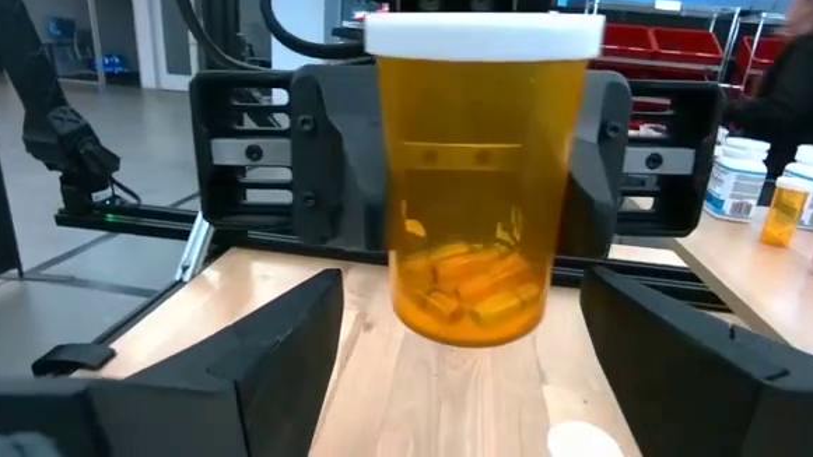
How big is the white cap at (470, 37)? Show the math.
Real size ≈ 4.3 cm
Endpoints: (365, 37), (602, 37)
Size in the image = 602 - 365 = 237 px
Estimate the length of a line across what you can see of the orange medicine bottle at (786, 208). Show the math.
Real size ≈ 6.3 cm
Endpoints: (775, 245), (797, 178)
Size in the image = √((797 - 775)² + (245 - 178)²) = 71 px
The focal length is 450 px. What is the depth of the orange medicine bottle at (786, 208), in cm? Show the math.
Distance = focal length × real size / size in the image = 450 × 6.3 / 71 = 39.9 cm
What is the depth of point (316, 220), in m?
0.15
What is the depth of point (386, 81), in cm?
8.7
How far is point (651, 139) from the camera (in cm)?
16.2
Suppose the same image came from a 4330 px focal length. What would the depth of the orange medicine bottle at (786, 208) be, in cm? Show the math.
Distance = focal length × real size / size in the image = 4330 × 6.3 / 71 = 384.2 cm
